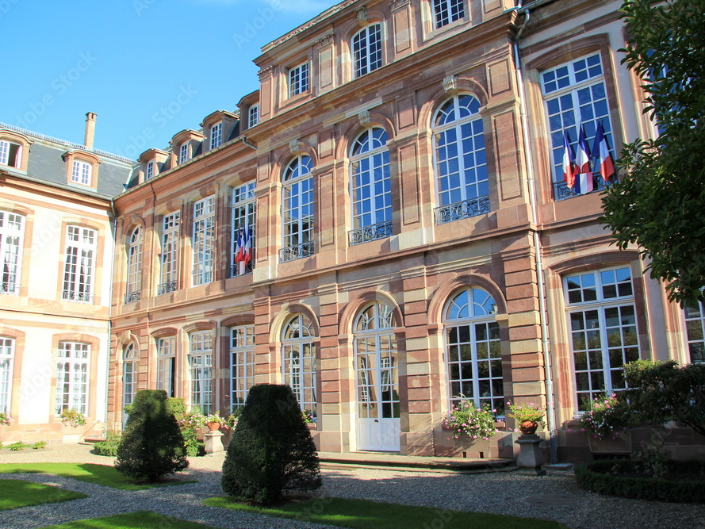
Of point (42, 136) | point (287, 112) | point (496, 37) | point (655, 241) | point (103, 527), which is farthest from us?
point (42, 136)

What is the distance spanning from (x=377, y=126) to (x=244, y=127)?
19.3 ft

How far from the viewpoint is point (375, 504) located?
284 inches

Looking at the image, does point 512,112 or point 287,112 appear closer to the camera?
point 512,112

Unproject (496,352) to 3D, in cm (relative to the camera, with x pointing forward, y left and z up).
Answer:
(1065, -257, -158)

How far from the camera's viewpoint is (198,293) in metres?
17.5

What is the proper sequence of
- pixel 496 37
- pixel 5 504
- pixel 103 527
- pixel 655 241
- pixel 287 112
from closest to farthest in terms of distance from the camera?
pixel 655 241 → pixel 103 527 → pixel 5 504 → pixel 496 37 → pixel 287 112

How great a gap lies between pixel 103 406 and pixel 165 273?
17.0ft

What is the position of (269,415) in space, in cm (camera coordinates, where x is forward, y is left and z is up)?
(746, 104, -188)

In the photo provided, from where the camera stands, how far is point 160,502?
790 cm

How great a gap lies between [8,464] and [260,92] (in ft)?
34.7

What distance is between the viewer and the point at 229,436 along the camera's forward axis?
48.9 feet

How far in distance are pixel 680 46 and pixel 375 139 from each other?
8.74 metres

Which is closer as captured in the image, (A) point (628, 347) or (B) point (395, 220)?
(A) point (628, 347)

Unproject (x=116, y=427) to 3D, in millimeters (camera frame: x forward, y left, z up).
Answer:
(19474, 7684, -5312)

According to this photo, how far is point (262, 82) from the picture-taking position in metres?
16.0

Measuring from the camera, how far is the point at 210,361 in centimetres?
1702

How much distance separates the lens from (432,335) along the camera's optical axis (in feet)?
37.2

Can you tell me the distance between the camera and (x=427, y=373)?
1126cm

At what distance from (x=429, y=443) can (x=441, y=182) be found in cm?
507

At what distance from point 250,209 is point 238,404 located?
538cm

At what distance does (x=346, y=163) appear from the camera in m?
13.6
